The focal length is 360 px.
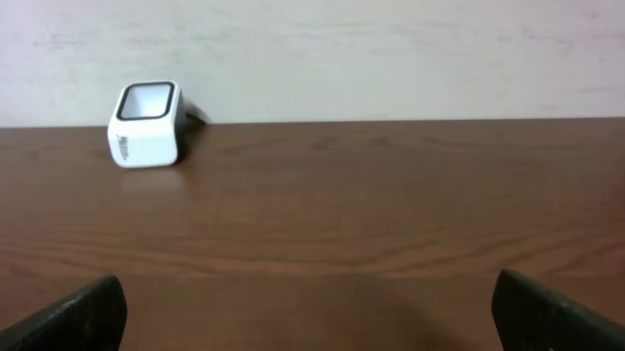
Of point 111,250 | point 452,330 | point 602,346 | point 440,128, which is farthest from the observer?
point 440,128

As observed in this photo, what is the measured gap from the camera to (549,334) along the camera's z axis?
0.075m

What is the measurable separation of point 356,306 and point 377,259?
2.28 inches

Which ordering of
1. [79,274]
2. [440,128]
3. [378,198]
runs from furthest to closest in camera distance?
[440,128] > [378,198] > [79,274]

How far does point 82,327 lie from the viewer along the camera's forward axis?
7.3 centimetres

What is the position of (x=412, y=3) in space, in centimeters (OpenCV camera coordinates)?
(14.5, -25.1, 52.9)

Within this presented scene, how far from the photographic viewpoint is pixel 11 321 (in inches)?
10.93

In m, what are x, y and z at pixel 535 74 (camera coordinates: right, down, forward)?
(0.357, -0.161, 0.583)

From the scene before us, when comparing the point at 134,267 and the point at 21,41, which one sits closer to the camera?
the point at 134,267

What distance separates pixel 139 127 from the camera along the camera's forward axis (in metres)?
0.465

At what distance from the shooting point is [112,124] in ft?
1.536

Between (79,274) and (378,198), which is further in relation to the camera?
(378,198)

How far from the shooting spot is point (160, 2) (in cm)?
52.4

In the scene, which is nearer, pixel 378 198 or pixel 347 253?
pixel 347 253

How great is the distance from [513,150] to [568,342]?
1.641 ft

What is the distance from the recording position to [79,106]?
601 millimetres

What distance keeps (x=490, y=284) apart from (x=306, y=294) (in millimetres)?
153

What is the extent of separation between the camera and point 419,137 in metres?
0.553

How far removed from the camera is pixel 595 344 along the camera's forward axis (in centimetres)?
6.3

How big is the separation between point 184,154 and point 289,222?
0.231 meters

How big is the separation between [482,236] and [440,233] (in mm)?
39

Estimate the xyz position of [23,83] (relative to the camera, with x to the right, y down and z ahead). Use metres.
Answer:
(-0.478, -0.152, 0.581)

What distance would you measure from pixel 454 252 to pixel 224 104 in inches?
16.95
